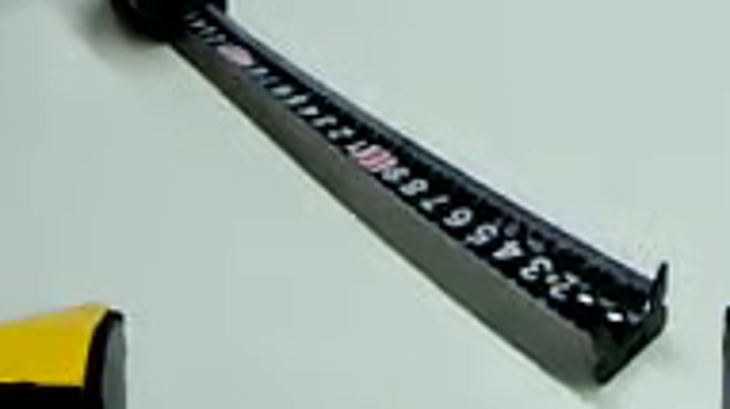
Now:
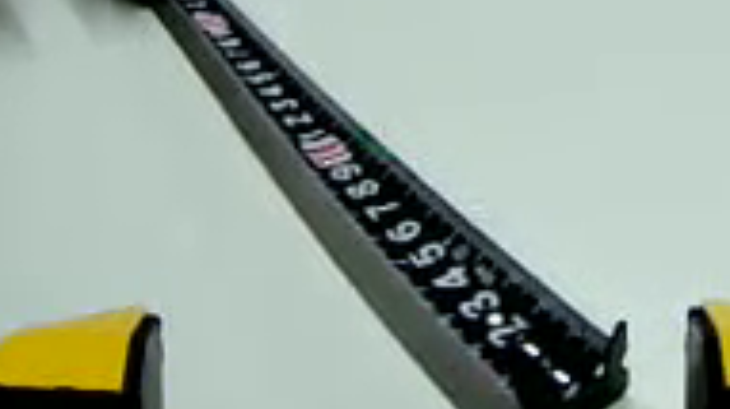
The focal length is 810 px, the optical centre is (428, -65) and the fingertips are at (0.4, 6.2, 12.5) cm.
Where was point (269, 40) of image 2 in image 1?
[296, 66]
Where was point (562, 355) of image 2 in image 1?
[615, 299]
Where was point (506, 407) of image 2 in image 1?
[575, 345]
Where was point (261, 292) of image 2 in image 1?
[333, 282]
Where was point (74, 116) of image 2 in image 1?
[109, 147]
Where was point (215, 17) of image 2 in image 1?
[237, 48]
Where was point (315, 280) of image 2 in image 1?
[376, 268]
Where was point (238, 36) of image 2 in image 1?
[264, 64]
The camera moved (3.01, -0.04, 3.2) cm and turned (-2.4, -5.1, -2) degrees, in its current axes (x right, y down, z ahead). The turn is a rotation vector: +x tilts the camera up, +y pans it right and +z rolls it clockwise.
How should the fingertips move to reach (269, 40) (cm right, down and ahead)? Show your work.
In image 1: (296, 66)
Lens distortion: small
Without the rotation = (296, 66) rotated by (2.4, 5.1, 2) degrees = (366, 27)
Shift in x = 366 - 269 = 97 px
Pixels from centre = 366 - 428 = -62 px
Depth = (focal length * move right - pixels from centre * move ahead) / shift = (810 * 3.01 - (-62) * 3.2) / 97 = (2438.1 - (-198.4)) / 97 = 2636.5 / 97 = 27.2 cm
Right of the camera ~ -5.5 cm
Down from the camera ~ 3.6 cm
From the fingertips = (right, down, depth) - fingertips = (-5.5, 3.6, 27.2) - (0.4, 6.2, 12.5) = (-5.9, -2.6, 14.7) cm
If I closed now, would that point be between the fingertips? no
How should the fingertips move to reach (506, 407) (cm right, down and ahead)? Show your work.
In image 1: (575, 345)
Lens distortion: noticeable, but triangulation still works here
Without the rotation = (575, 345) rotated by (2.4, 5.1, 2) degrees = (633, 317)
Shift in x = 633 - 506 = 127 px
Pixels from centre = 633 - 428 = 205 px
Depth = (focal length * move right - pixels from centre * move ahead) / shift = (810 * 3.01 - 205 * 3.2) / 127 = (2438.1 - 656) / 127 = 1782.1 / 127 = 14.0 cm
Right of the camera ~ 1.5 cm
Down from the camera ~ 9.3 cm
From the fingertips = (right, down, depth) - fingertips = (1.5, 9.3, 14.0) - (0.4, 6.2, 12.5) = (1.1, 3.1, 1.5) cm
If I closed now, would that point be between the fingertips? no
